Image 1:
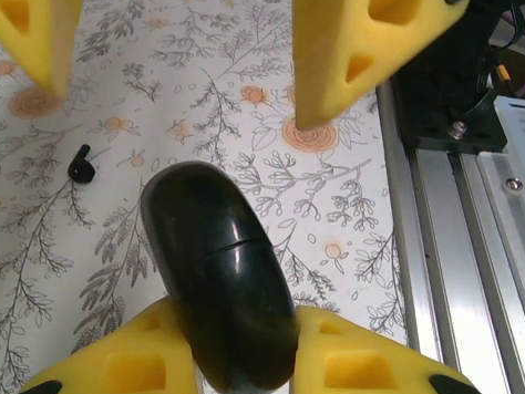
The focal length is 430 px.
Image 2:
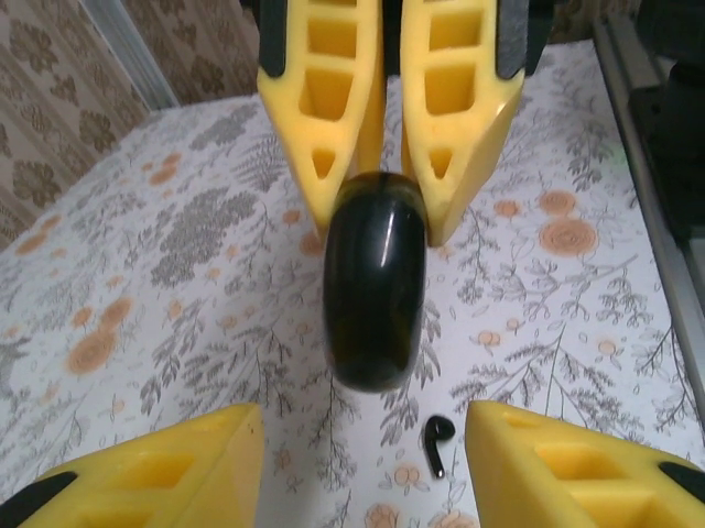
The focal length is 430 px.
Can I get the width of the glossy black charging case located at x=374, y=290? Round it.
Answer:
2 cm
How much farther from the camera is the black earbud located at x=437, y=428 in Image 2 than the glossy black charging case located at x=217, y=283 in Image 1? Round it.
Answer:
18 cm
